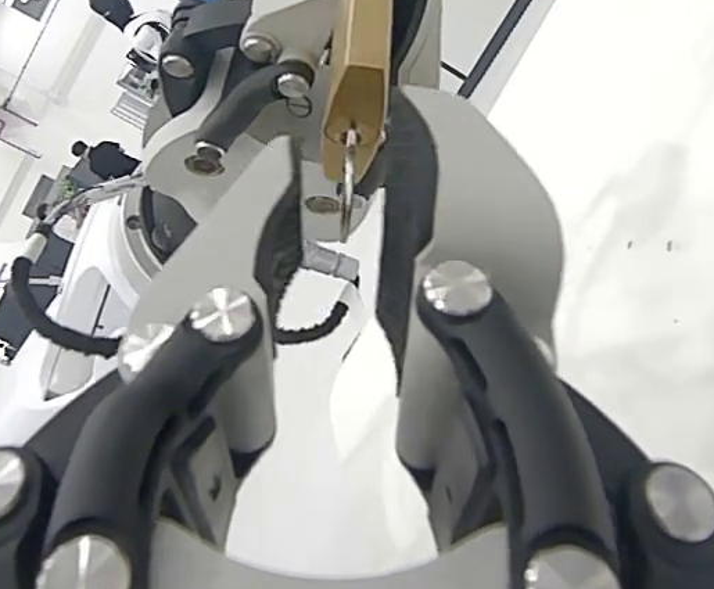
1. depth from camera for the point at (574, 83)
Give it in m. Roughly is fine.
0.40
2. How far are the point at (695, 74) and the point at (92, 64) from each other, in m? Roughly is fine.
7.09
3. does the point at (711, 236) sit closer to the lens than the point at (506, 31) does
(Y/N)
Y.
4. Tell me how much more distant the point at (92, 64) is than the point at (619, 316). Give it in m. Roughly is fine.
6.08
5. Which is the far one, the point at (695, 74) or the point at (17, 142)?
point at (17, 142)
